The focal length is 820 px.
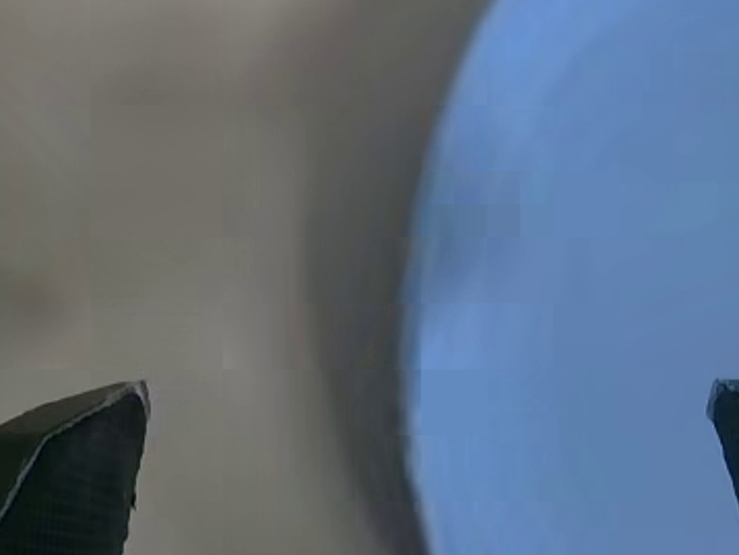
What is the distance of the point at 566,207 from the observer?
142 millimetres

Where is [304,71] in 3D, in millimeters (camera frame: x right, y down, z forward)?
(-10, -32, 129)

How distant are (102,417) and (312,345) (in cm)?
4.8

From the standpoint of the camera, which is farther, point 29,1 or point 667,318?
point 667,318

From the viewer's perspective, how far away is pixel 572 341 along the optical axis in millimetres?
142

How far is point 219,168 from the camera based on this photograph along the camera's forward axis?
124mm

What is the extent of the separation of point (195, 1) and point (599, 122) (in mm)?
71

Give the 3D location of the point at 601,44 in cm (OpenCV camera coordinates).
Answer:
(4.1, -4.1, 14.7)

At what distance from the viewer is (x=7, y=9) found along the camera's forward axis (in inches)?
4.45

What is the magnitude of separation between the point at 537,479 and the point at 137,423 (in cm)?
7.5

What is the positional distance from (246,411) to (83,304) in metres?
0.029

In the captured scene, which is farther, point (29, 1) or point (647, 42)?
point (647, 42)

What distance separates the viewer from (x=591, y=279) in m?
0.143

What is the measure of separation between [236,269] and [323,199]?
18 mm

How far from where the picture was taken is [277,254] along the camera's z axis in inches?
4.99

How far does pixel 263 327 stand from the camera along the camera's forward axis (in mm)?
126

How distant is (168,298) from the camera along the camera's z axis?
0.397 ft

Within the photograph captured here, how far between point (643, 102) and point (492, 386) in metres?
0.059

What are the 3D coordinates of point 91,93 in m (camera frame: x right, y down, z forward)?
(-0.040, -0.026, 0.117)

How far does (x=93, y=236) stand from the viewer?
0.117m

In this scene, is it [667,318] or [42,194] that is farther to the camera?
[667,318]
